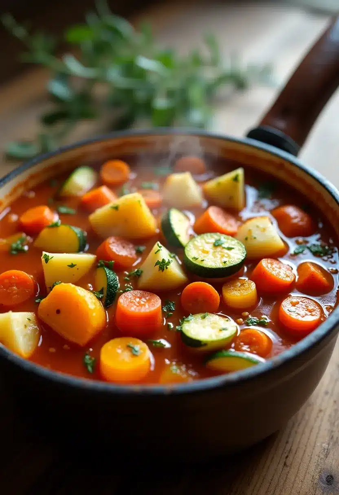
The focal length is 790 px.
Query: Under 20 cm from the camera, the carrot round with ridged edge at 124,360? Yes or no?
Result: No
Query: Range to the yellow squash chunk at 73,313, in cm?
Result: 40.9 cm
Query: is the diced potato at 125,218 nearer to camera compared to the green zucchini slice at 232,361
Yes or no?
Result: No
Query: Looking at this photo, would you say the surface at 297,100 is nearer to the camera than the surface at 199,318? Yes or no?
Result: No
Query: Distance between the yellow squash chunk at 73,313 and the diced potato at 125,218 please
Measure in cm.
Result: 8.7 cm
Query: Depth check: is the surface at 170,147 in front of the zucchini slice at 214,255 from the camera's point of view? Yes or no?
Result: No
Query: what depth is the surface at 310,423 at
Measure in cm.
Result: 43.9 cm
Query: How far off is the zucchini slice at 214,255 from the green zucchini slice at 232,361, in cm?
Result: 7.5 cm
